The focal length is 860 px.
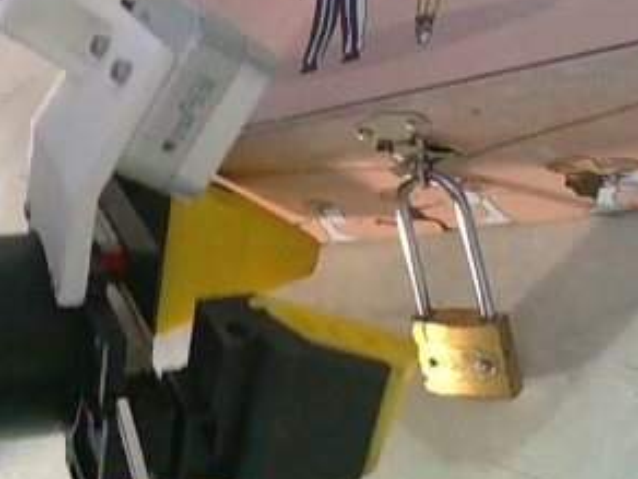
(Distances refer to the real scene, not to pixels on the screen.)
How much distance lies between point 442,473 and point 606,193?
100mm

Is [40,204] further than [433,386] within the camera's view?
No

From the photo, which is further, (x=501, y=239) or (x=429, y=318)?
(x=501, y=239)

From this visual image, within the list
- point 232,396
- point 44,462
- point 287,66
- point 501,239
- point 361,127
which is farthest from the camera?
point 44,462

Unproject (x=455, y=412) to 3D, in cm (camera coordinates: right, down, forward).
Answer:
(4.3, 5.6, 29.1)

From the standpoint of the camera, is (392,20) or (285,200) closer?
(392,20)

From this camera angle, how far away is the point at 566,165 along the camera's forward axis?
26.6 centimetres

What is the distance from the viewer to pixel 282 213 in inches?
12.79

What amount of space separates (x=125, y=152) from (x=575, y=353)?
0.156m

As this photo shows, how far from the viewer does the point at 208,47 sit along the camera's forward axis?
194mm

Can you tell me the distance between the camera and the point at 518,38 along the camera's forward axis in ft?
0.760

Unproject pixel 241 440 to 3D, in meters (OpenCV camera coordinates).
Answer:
(-0.018, 0.047, 0.202)

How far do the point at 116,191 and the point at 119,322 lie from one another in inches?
2.03

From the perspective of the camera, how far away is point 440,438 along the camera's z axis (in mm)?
290

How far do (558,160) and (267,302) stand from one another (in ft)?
0.332

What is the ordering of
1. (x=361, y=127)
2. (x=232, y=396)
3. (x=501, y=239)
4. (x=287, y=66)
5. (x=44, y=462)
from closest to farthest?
(x=232, y=396) < (x=361, y=127) < (x=287, y=66) < (x=501, y=239) < (x=44, y=462)

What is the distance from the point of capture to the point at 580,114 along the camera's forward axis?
0.791 feet

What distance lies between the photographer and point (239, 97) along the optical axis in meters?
0.206

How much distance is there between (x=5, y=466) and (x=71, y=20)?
27.6 cm

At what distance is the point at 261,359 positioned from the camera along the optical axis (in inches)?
7.80

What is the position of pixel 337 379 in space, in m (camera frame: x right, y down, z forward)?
(0.004, 0.033, 0.208)

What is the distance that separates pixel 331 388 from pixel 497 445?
0.092m

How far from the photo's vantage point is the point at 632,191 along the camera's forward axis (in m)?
0.275
